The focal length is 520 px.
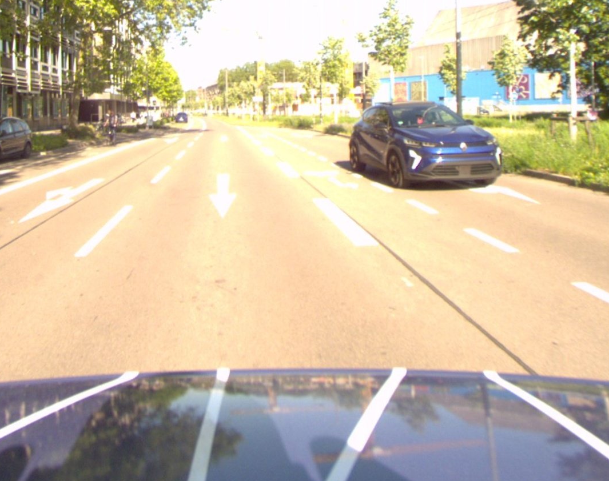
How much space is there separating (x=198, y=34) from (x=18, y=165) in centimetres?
1529

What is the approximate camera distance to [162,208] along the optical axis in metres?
8.90

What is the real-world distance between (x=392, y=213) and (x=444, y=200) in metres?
1.42

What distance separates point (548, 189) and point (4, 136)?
15.5 metres

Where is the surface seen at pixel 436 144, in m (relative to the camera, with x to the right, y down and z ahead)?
(2.36, -1.82, 10.00)

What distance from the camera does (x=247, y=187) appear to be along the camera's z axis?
432 inches

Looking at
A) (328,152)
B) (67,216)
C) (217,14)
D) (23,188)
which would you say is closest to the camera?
(67,216)

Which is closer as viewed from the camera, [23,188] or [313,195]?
[313,195]

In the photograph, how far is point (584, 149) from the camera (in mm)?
11653

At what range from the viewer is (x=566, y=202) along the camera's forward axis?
9036 mm

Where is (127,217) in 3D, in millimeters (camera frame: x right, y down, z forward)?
(-2871, -345, 8170)

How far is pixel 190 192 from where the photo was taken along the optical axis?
1049 centimetres

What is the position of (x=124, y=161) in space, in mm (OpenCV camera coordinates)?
(-6177, -2556, 16898)

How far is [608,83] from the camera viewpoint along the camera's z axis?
42283 millimetres

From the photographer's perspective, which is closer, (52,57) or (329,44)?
(329,44)

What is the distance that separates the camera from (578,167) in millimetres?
10296

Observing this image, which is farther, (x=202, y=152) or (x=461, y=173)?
(x=202, y=152)

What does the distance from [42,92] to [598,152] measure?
3637 centimetres

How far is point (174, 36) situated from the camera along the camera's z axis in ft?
98.0

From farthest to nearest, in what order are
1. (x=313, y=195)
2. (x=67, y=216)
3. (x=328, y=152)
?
(x=328, y=152) > (x=313, y=195) > (x=67, y=216)

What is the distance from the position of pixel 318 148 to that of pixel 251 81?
48725 mm

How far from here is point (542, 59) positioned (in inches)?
1906

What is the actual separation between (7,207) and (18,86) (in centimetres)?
2751
